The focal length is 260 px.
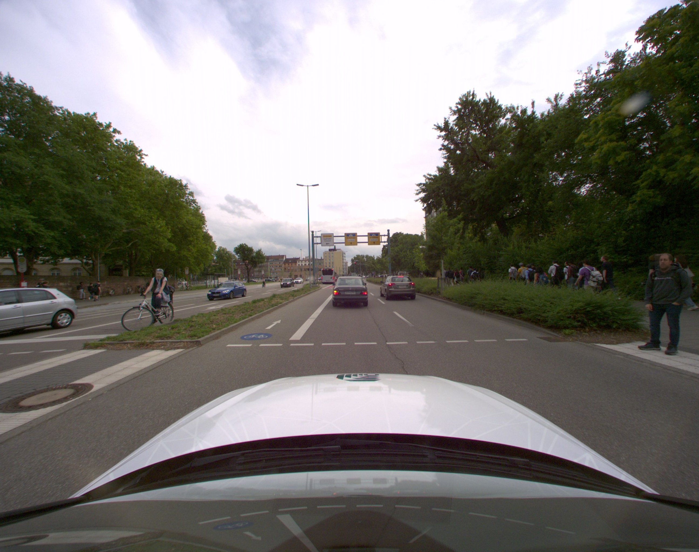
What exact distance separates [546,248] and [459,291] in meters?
7.62

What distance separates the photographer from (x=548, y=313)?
20.7 feet

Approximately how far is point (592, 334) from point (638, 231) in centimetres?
1056

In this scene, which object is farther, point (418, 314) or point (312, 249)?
point (312, 249)

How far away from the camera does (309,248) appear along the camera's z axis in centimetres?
3100

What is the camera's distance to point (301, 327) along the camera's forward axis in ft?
24.7

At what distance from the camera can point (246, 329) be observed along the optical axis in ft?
23.9

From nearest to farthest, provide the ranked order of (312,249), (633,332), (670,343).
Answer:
(670,343) < (633,332) < (312,249)

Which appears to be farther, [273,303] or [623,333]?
[273,303]

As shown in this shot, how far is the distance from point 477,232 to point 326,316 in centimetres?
2426

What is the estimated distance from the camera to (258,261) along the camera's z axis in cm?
7286

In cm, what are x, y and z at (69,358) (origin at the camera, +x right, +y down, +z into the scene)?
(-522, 153, 479)

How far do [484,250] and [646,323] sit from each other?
57.1 feet

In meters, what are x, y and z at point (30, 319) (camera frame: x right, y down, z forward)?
(-10.05, 1.38, 8.12)

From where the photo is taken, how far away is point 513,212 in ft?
87.9

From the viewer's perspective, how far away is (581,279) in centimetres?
877

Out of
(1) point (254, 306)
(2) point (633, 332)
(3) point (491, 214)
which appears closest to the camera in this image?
(2) point (633, 332)

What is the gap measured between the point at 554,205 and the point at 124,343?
1902cm

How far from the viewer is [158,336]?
6.13m

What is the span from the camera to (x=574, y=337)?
5.81 m

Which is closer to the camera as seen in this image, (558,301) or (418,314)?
(558,301)

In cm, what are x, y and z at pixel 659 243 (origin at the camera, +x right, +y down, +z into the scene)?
(1307, -130, 1120)

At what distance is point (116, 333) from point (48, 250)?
2591cm
